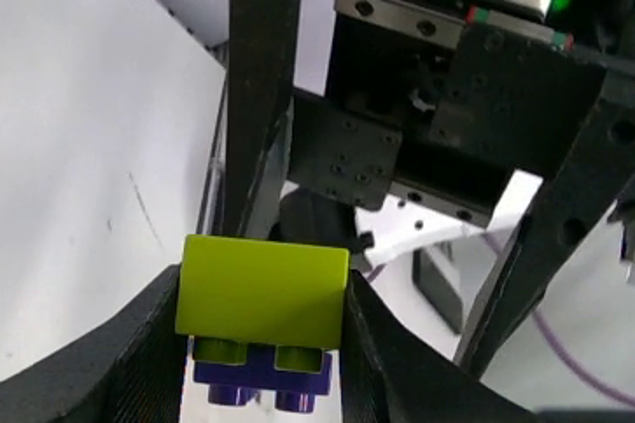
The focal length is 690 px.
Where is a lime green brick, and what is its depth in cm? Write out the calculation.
Position in the image: (251, 292)
Edges: (257, 343), (267, 242)
Size in the image = √((267 - 257)² + (343 - 242)²) = 101 px
Real size ≈ 1.9 cm
Depth = focal length × real size / size in the image = 690 × 1.9 / 101 = 13.0 cm
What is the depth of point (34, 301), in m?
0.457
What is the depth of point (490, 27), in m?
0.188
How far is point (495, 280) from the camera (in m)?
0.205
